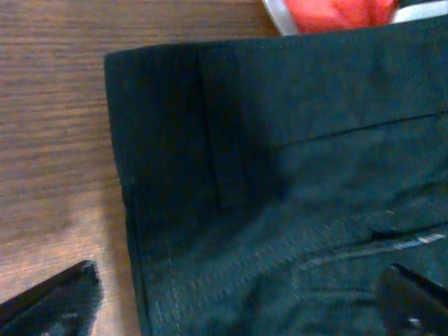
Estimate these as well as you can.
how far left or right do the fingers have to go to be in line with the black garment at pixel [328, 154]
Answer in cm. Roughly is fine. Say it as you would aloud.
right by four centimetres
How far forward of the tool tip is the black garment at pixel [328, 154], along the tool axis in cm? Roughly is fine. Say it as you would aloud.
seven centimetres
